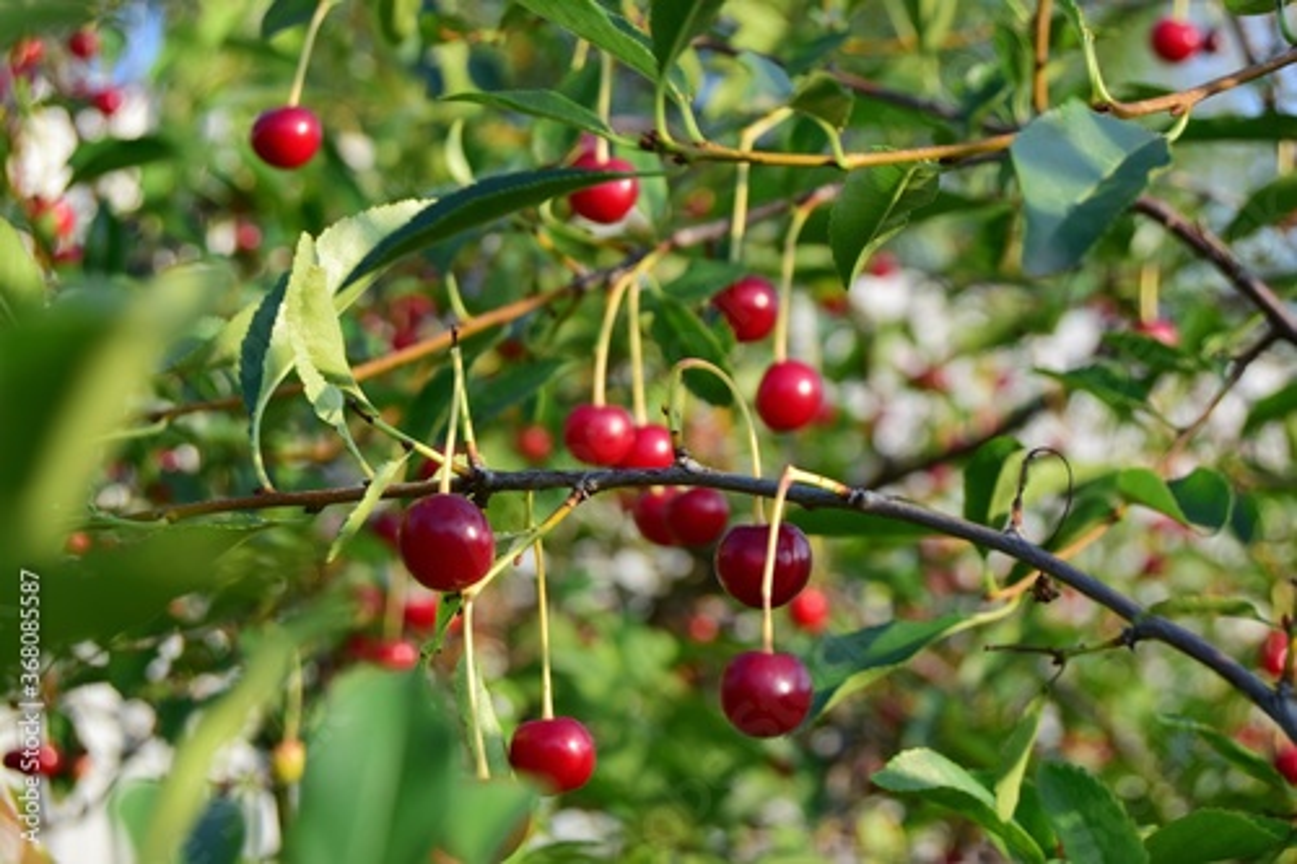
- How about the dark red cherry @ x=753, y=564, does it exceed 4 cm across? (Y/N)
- N.
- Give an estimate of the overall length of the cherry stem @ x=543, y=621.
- 4.2 cm.
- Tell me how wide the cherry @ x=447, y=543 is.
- 1.7 cm.
